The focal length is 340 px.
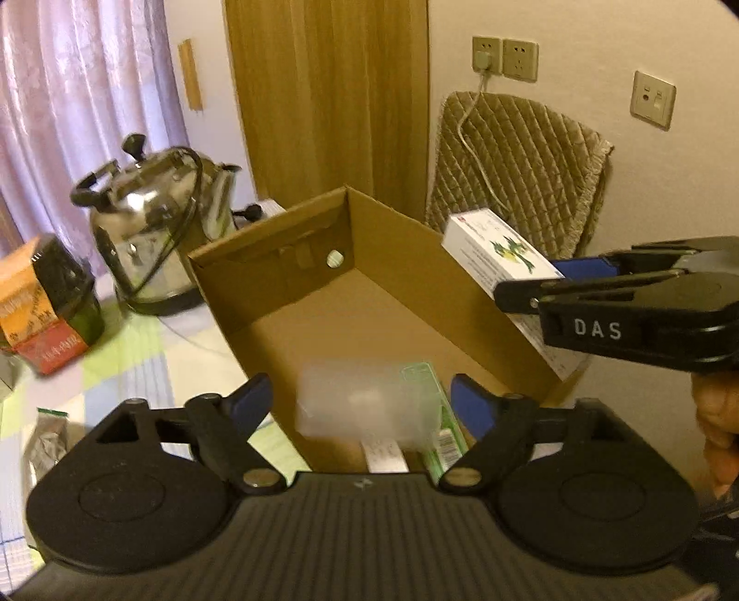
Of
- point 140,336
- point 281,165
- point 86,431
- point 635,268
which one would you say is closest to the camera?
point 635,268

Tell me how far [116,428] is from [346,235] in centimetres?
40.3

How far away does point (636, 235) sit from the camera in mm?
522

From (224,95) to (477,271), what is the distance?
2.172 ft

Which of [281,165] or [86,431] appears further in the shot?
[281,165]

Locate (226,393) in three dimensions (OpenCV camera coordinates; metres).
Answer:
(-0.153, 0.109, 0.354)

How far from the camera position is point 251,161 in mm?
629

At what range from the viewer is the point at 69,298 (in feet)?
1.109

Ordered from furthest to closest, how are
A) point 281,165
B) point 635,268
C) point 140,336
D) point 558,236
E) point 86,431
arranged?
point 281,165, point 558,236, point 140,336, point 86,431, point 635,268

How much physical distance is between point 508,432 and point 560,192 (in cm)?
64.5

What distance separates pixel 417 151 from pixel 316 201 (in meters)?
0.606

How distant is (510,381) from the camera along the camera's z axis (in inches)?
12.99

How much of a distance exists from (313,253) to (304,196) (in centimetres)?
36.8

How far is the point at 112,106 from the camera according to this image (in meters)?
0.909

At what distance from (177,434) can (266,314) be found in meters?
0.359

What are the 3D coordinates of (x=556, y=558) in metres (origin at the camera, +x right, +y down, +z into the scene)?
(0.030, 0.041, 0.035)

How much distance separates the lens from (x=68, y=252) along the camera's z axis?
35.0 centimetres

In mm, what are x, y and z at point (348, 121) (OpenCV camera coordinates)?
(-34, -394, 707)

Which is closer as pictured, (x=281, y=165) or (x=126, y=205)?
(x=126, y=205)

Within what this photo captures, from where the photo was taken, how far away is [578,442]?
0.067 metres

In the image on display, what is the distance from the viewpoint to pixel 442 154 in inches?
30.74

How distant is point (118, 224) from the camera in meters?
0.360

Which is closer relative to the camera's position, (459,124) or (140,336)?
(140,336)
